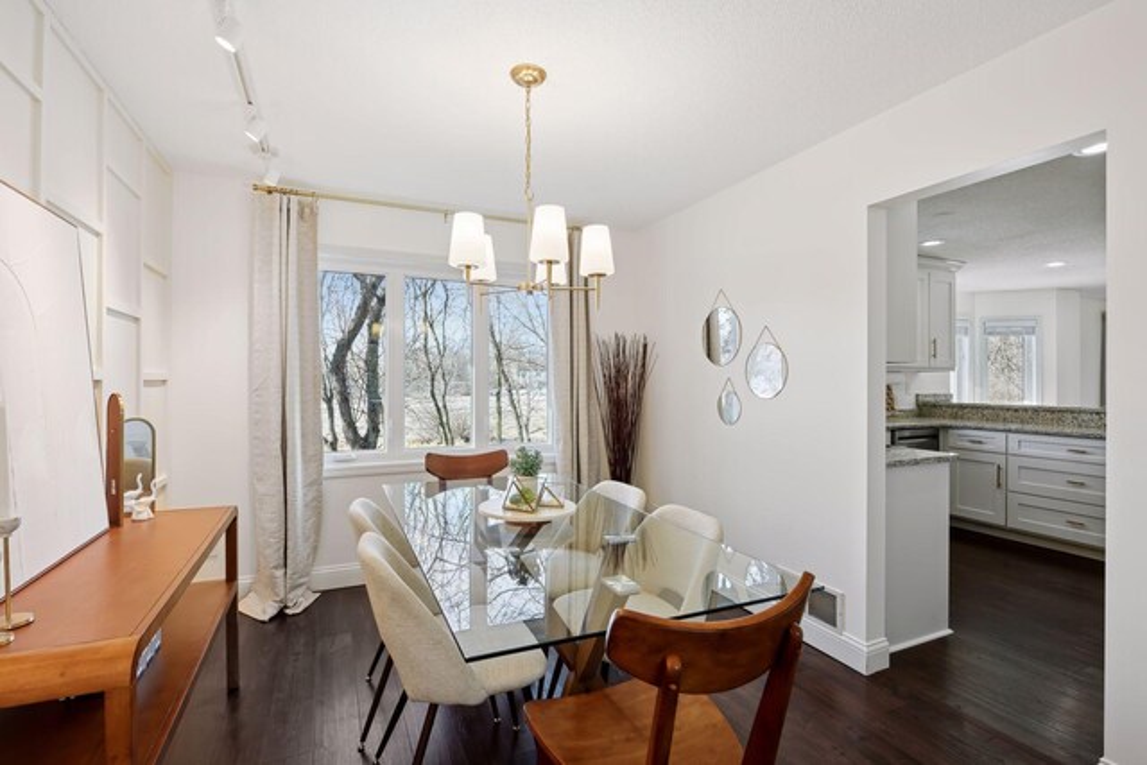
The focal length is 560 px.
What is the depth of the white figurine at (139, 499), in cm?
200.7
